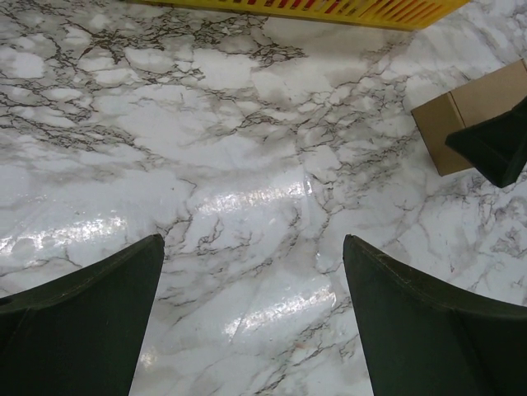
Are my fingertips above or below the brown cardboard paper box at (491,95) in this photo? Below
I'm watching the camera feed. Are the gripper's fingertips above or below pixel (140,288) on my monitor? Above
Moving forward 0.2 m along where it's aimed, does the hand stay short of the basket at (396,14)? Yes
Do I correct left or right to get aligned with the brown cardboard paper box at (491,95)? right
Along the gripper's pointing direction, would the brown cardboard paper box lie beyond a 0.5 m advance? No
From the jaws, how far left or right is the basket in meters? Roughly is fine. right by 0.16
